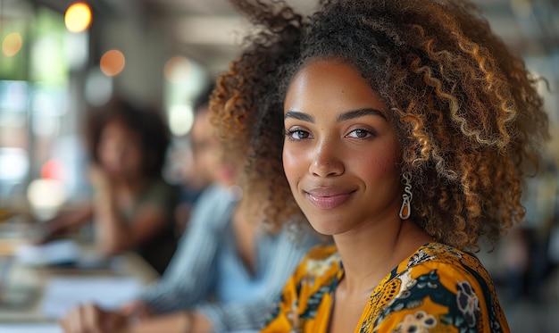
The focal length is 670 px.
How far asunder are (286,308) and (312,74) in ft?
1.83

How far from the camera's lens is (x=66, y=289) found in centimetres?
269

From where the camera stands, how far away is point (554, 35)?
13.8 ft

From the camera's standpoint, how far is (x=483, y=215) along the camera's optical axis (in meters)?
1.29

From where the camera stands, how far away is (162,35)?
11570 mm

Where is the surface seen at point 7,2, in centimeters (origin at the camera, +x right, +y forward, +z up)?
(-257, 633, 155)

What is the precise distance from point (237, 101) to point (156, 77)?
10.4m

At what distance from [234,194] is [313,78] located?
4.45 feet

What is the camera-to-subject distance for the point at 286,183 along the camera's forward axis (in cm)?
159

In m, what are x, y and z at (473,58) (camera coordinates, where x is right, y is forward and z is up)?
(0.33, 1.14, 0.18)

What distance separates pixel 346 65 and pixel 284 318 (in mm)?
600

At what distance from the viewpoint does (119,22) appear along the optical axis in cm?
1052

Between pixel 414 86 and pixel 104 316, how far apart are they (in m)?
1.14

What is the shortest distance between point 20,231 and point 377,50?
3224 millimetres

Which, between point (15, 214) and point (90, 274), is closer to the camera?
point (90, 274)

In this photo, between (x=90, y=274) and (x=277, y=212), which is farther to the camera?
(x=90, y=274)

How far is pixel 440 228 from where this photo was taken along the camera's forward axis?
49.4 inches

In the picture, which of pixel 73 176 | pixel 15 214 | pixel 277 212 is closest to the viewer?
pixel 277 212

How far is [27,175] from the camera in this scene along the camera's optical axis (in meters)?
7.10

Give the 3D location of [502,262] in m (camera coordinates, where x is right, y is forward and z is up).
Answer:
(1.52, 4.58, -0.65)

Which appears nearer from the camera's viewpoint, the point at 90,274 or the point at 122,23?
the point at 90,274

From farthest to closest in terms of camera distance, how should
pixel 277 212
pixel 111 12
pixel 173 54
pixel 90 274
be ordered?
pixel 173 54 > pixel 111 12 > pixel 90 274 > pixel 277 212

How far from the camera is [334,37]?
1.25 metres
